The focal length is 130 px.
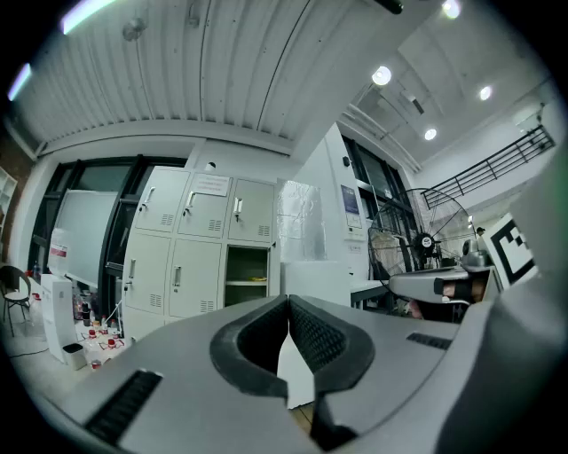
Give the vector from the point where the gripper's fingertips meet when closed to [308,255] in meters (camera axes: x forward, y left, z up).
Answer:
(0.853, -0.160, -0.153)

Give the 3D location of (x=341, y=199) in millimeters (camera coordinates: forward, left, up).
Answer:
(1790, -786, 394)

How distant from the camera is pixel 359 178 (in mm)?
2818

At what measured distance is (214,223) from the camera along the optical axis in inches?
28.67

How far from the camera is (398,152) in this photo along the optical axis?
3534 mm

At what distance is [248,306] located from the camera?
0.086 meters

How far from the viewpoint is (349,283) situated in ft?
2.779

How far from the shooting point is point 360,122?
2.963 metres

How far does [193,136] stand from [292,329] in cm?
210.6

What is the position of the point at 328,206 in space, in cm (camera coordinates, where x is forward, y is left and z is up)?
(166.7, -55.7, 27.9)

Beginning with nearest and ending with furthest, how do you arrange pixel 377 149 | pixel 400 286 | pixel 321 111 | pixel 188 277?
pixel 400 286
pixel 188 277
pixel 321 111
pixel 377 149

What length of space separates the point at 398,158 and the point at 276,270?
19.225 ft

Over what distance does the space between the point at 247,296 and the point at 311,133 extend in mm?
1768

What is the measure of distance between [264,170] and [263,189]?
0.726 meters

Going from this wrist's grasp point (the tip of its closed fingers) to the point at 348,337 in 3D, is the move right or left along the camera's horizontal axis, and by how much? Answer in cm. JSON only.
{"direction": "right", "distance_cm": 2.2}

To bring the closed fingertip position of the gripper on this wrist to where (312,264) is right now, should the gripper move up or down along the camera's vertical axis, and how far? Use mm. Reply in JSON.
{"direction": "down", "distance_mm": 173}

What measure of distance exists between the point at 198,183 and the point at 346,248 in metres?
1.637

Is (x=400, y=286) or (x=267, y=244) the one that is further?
(x=267, y=244)

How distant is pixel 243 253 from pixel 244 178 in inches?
24.19

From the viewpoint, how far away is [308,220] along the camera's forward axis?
3.463 feet

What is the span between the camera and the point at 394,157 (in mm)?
3624

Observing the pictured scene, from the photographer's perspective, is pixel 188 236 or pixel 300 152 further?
pixel 300 152

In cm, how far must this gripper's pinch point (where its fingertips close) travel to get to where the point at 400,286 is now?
14.0

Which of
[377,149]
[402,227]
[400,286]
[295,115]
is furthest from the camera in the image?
[377,149]

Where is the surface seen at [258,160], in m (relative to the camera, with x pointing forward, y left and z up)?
(1.521, 0.327, 0.819)

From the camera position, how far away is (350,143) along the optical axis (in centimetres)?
322.8
